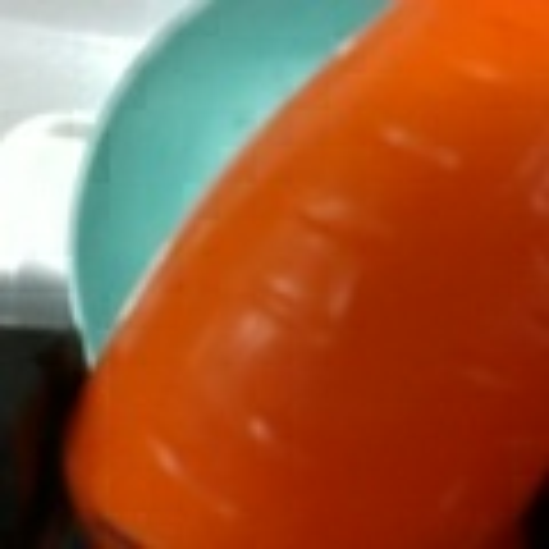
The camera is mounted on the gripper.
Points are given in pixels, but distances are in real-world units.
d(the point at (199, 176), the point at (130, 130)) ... 2.1cm.
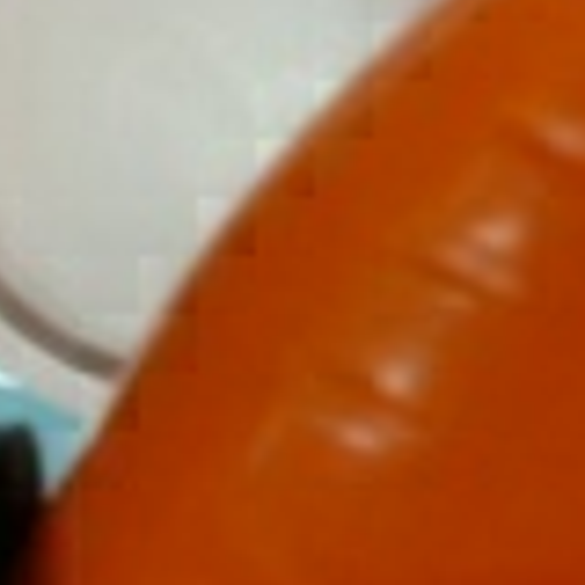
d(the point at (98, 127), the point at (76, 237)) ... 2.4cm.
